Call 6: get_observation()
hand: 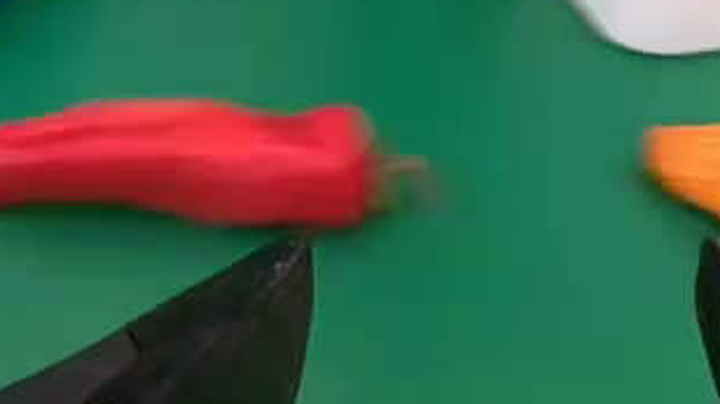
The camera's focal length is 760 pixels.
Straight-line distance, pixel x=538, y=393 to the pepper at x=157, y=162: 117 millimetres.
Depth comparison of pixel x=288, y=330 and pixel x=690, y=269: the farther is pixel x=690, y=269.
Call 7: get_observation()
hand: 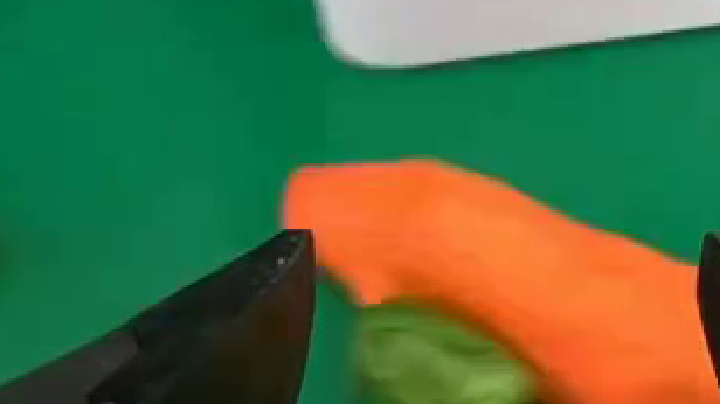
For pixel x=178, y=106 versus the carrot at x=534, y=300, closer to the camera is the carrot at x=534, y=300.
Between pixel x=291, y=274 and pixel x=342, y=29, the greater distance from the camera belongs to pixel x=342, y=29.
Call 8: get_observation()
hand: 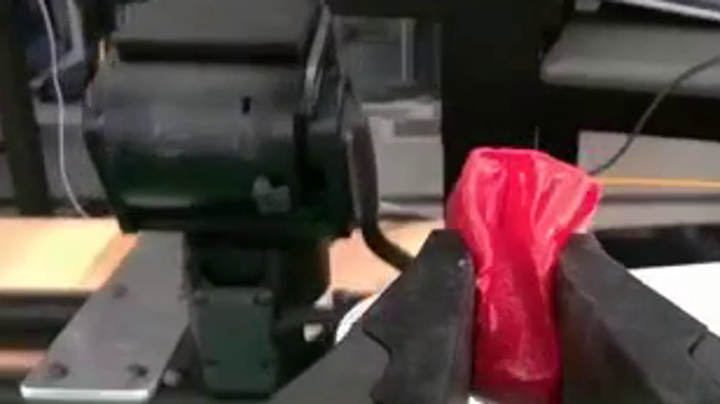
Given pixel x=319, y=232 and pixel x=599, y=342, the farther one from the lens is pixel x=319, y=232.
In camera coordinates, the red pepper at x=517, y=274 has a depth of 96 millimetres.
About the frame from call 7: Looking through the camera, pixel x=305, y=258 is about 98 millimetres away.
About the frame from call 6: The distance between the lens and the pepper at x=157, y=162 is 210 millimetres.
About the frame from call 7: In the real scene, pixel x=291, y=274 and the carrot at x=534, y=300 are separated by 73 millimetres, point to point.
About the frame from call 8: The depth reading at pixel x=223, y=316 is 283 millimetres.
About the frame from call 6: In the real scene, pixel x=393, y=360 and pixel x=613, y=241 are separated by 79 millimetres, point to point.
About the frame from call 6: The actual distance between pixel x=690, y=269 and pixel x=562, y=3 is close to 148 millimetres.
